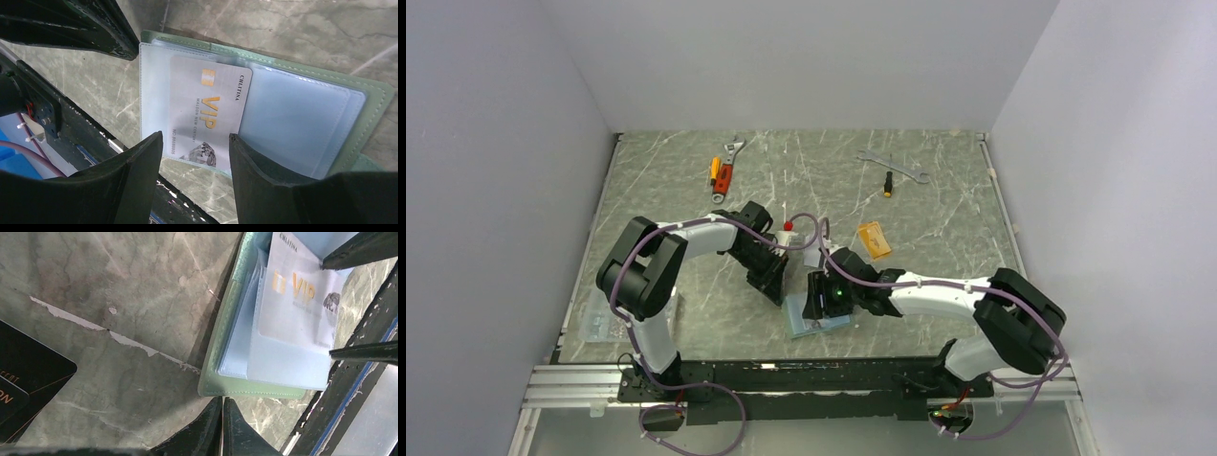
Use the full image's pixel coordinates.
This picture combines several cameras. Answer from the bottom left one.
How far would the fingers have to move in a straight line to touch the black card at x=3, y=382?
=> ~9 cm
